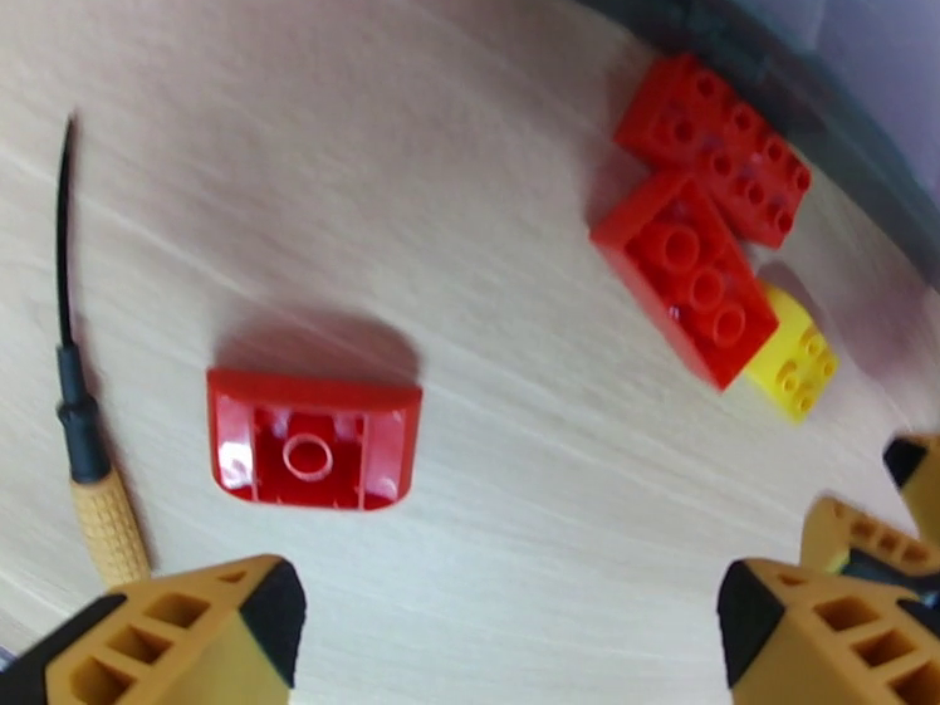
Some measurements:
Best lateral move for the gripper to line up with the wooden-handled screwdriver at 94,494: left.
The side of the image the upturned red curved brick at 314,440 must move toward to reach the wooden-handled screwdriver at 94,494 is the left.
